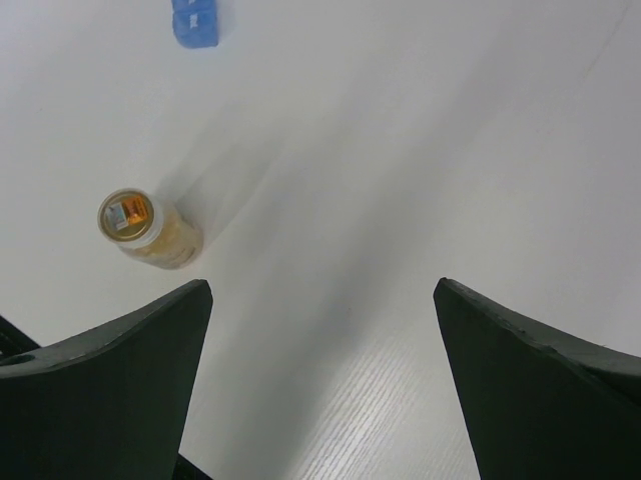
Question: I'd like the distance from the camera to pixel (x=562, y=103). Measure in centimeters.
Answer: About 38.4 cm from the camera.

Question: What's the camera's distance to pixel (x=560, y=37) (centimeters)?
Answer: The depth is 39.9 cm.

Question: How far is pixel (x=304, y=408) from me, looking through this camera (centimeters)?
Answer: I'd say 32.6 cm.

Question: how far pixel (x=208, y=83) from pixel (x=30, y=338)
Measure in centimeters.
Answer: Approximately 28.4 cm.

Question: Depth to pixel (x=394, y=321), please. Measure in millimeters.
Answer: It's roughly 340 mm from the lens.

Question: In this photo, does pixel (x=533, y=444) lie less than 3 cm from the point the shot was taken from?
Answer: no

